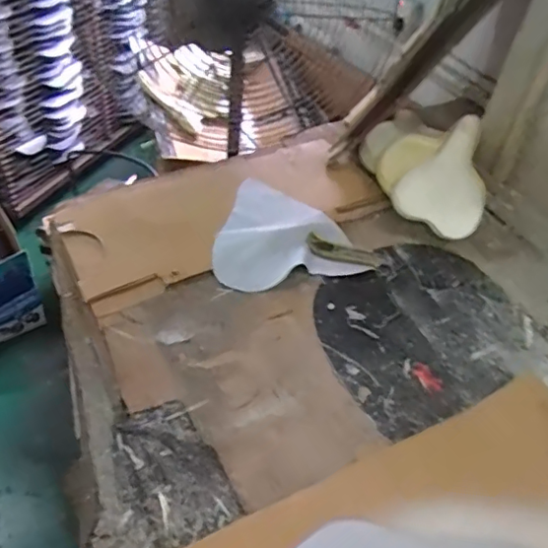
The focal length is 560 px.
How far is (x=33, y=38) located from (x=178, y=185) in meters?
1.251

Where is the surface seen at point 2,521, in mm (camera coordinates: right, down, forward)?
(-675, 617, 1398)

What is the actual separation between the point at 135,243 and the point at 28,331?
1.050m

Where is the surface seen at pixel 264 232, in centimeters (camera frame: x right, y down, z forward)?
(-1.7, -7.7, 103.2)

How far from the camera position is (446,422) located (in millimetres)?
794

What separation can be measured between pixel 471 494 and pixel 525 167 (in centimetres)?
63.2

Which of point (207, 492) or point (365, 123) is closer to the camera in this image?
point (207, 492)

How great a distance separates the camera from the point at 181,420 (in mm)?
797

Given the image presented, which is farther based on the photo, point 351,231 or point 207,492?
point 351,231

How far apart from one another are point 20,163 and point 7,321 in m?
0.700

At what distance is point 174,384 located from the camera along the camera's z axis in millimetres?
834

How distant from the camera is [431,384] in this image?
2.819 ft

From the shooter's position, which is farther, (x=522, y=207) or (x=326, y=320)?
(x=522, y=207)

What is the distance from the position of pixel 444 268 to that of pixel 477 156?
0.276 meters

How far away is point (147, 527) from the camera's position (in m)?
0.706

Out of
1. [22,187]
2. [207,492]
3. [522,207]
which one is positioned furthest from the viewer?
[22,187]

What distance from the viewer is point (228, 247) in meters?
1.006

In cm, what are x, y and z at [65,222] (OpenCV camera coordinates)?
(-39.2, -9.7, 105.6)

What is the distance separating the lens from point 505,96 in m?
1.075

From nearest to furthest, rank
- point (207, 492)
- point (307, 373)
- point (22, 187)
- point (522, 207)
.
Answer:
1. point (207, 492)
2. point (307, 373)
3. point (522, 207)
4. point (22, 187)

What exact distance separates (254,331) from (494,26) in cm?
104.6

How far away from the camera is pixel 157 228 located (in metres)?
1.067

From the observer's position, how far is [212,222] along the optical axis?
3.738 feet
